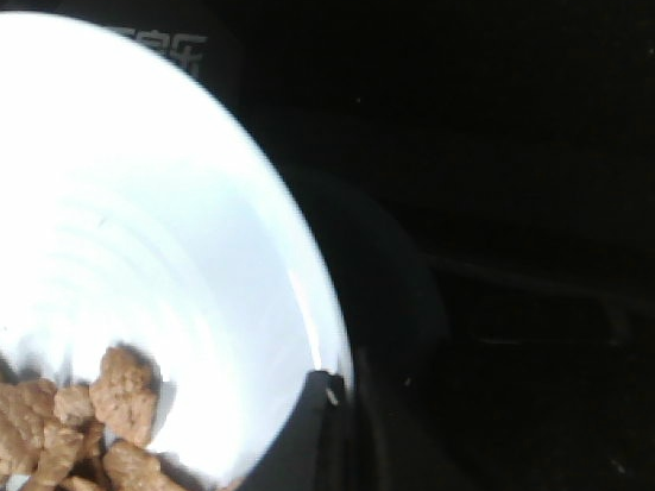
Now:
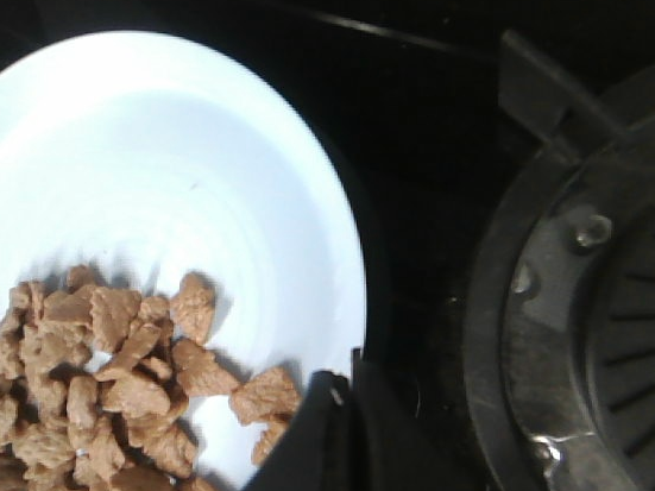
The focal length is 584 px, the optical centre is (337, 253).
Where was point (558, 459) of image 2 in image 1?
out of view
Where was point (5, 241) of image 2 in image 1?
out of view
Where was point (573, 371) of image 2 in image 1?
out of view
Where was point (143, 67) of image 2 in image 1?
out of view
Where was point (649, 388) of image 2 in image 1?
out of view
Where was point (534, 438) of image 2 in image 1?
out of view
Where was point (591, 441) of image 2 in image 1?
out of view
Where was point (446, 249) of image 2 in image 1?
out of view
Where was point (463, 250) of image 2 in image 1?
out of view
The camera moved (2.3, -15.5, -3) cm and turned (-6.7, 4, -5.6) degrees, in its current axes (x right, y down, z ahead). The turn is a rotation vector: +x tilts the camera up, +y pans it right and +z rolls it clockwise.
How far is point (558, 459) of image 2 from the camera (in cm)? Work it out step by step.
Same point in image 1: out of view, so can't triangulate
Depth ≈ 16.9 cm
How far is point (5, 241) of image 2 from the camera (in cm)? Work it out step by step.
Same point in image 1: out of view, so can't triangulate
Depth ≈ 23.4 cm
